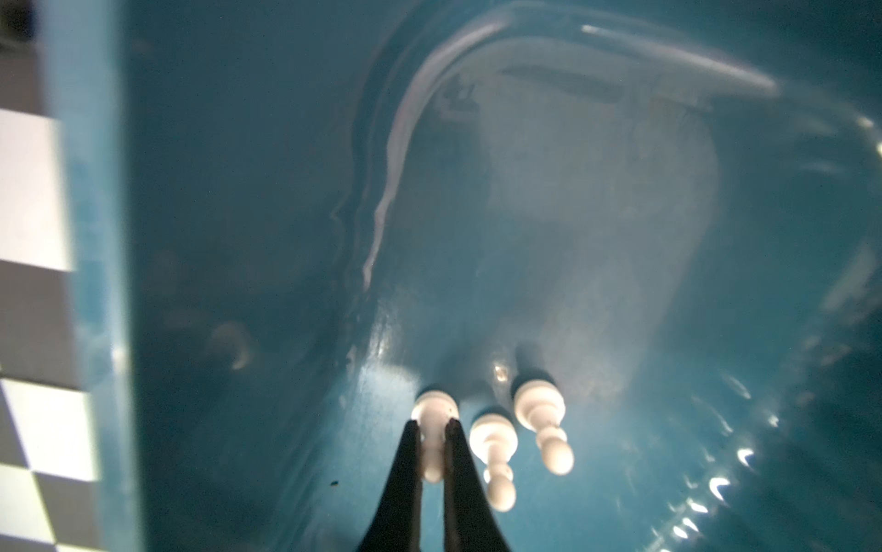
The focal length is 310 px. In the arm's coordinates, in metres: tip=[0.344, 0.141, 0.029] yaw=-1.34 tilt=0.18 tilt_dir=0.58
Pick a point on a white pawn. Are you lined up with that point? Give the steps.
White pawn: pixel (434, 405)
Going straight down, the gripper lands at: (427, 412)
Offset right in the picture ≈ 0.003 m
Offset up in the picture ≈ 0.003 m
Picture right, in the arm's axes = (cos(yaw), sin(yaw)) = (cos(-1.34), sin(-1.34)) = (0.229, -0.973)
Picture up, in the arm's axes = (-sin(yaw), cos(yaw)) = (0.973, 0.229)
Move = offset right × picture right + offset up × picture up = 0.003 × (0.229, -0.973) + 0.003 × (0.973, 0.229) = (0.004, -0.002) m
Target = tip + move = (0.344, 0.141) + (0.004, -0.002) = (0.348, 0.139) m
Length of the move = √(0.004² + (-0.002)²) = 0.004 m
Lined up (within 0.02 m)? 0.004 < 0.02, so yes
